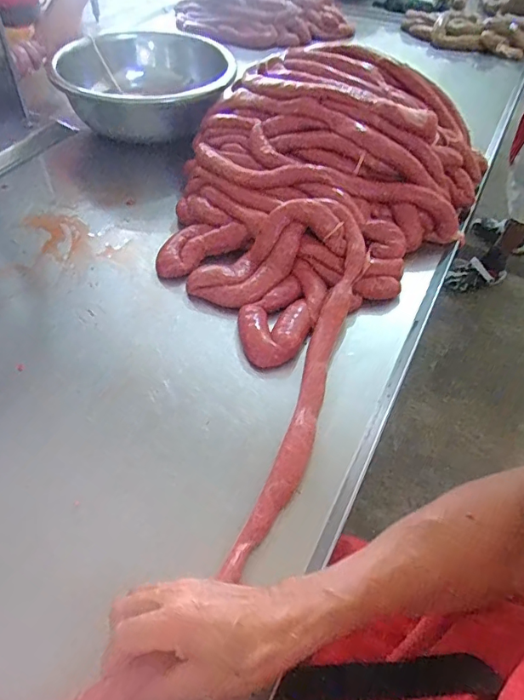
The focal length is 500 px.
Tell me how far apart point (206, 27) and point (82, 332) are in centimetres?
106.3

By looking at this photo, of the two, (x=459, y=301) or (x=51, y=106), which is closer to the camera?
(x=51, y=106)

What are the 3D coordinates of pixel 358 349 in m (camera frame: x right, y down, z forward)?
(0.126, -0.001, 0.645)

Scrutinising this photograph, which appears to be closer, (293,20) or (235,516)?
(235,516)

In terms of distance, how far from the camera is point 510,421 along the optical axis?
1.610 meters

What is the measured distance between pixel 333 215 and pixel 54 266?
40.8 centimetres

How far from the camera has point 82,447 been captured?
0.556m

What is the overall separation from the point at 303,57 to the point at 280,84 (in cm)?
8.6

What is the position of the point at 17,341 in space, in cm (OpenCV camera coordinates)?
(-30.4, -1.0, 61.5)

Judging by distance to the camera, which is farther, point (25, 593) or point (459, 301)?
point (459, 301)

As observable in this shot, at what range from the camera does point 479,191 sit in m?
0.853

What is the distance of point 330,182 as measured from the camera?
74.0 cm

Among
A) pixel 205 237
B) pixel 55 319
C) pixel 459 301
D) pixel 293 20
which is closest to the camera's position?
pixel 55 319

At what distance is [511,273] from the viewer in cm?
206.6

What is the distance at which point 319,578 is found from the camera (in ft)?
1.251

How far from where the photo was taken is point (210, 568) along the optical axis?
541 mm

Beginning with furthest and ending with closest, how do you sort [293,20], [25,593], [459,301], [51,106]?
[459,301], [293,20], [51,106], [25,593]

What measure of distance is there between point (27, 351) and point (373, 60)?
0.716 metres

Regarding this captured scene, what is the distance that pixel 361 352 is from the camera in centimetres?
64.3

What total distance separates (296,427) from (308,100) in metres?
0.516

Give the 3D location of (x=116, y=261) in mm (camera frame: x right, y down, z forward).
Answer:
(-215, -131, 729)

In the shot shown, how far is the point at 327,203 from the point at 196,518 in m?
0.444

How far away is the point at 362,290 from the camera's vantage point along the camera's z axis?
2.234 ft
